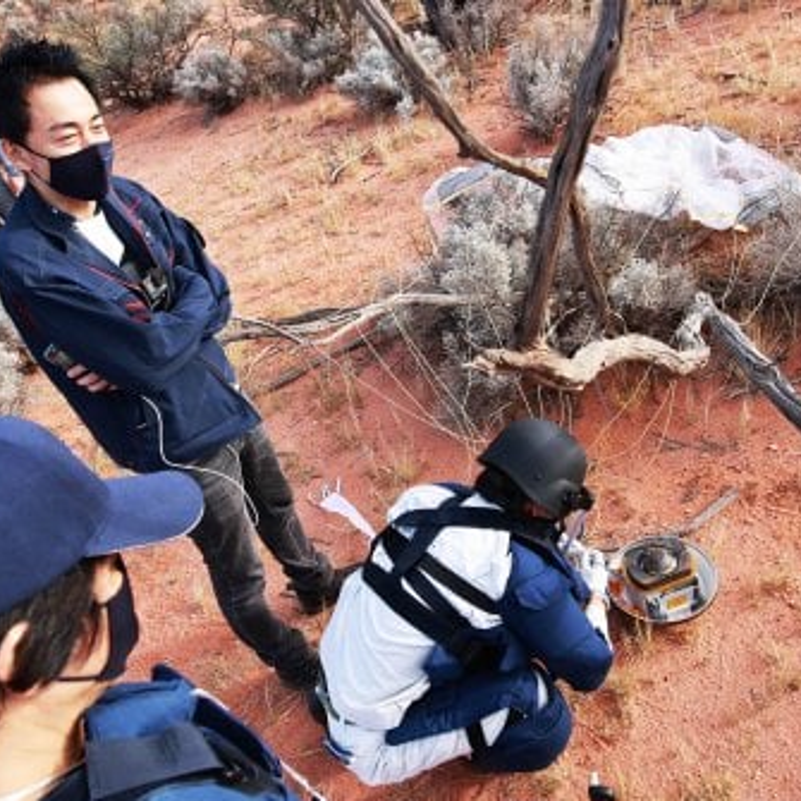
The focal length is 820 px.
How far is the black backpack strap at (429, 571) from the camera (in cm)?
195.2
